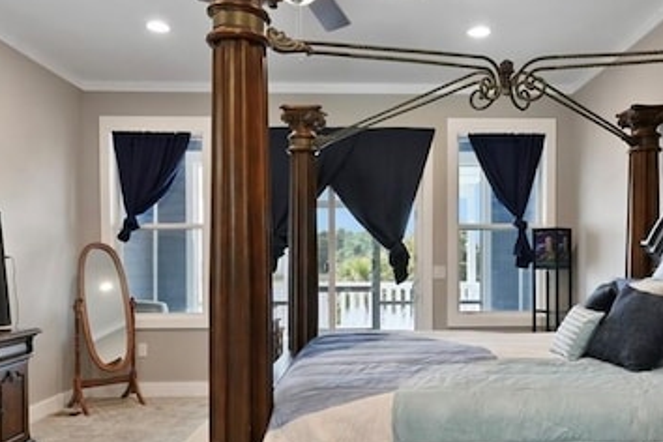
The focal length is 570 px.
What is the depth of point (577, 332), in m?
2.582
